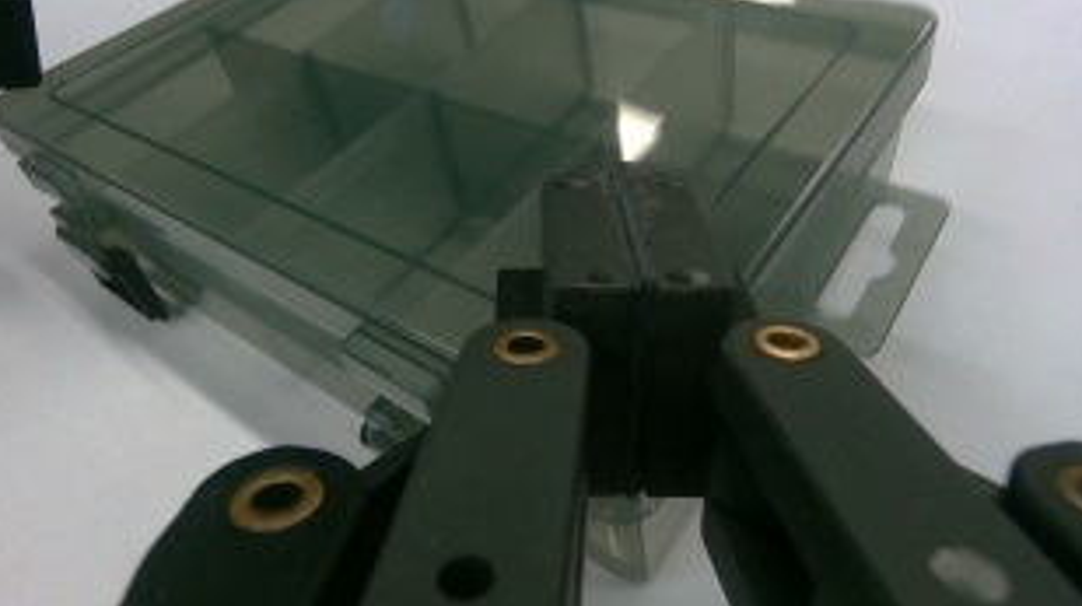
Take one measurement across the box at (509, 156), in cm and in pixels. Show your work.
Real size ≈ 20.3 cm
Opposite edges: (64, 241), (921, 78)
Size in pixels = sqrt((921 - 64)^2 + (241 - 78)^2) = 872 px
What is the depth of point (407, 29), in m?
0.236
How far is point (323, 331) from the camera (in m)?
0.129
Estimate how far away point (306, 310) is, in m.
0.136
